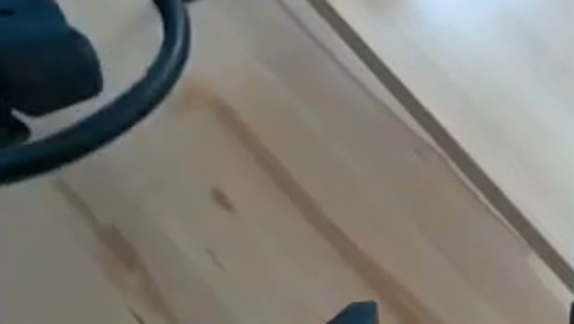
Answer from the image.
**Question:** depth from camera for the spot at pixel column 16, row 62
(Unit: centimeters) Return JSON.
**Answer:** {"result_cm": 28.9}

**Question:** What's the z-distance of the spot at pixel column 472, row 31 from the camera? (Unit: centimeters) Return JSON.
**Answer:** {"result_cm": 36.9}

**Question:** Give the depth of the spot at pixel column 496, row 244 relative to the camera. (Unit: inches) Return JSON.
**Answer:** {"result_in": 18.4}

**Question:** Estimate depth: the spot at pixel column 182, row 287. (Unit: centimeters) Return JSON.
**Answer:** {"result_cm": 42.5}

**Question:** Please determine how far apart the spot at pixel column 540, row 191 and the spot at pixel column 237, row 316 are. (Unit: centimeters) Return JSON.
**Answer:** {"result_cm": 19.1}

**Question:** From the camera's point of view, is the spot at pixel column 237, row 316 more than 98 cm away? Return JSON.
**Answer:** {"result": false}

